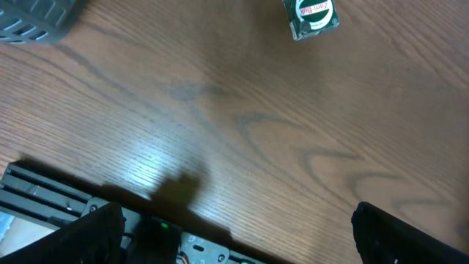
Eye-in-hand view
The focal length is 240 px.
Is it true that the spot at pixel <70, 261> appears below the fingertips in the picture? yes
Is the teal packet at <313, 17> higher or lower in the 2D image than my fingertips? higher
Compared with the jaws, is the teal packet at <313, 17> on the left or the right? right
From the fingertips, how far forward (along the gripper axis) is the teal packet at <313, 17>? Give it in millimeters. 288
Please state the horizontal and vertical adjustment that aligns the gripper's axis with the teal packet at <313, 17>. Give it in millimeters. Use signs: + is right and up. [106, 70]
